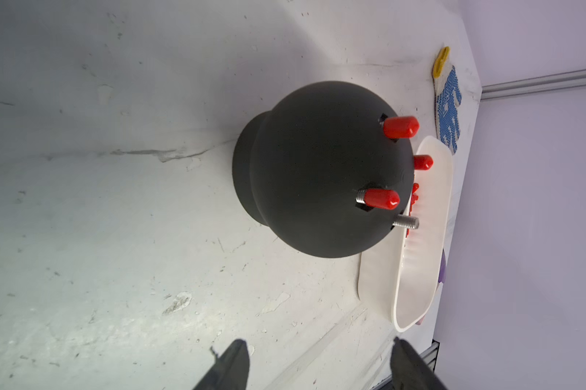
In the left-right direction, how far is the protruding screw at pixel [403, 221] from the fingers in centimeters? A rough figure will do. Tell me briefly.
Probably 5 cm right.
Should the gripper go up or down in the onboard camera view so it's aimed squarely at the protruding screw at pixel [403, 221]? Tell me briefly.
Direction: up.
how far till the fingertips are even with the protruding screw at pixel [403, 221]
[centimeters] A rough figure will do. Tell me briefly.
Approximately 8 cm.
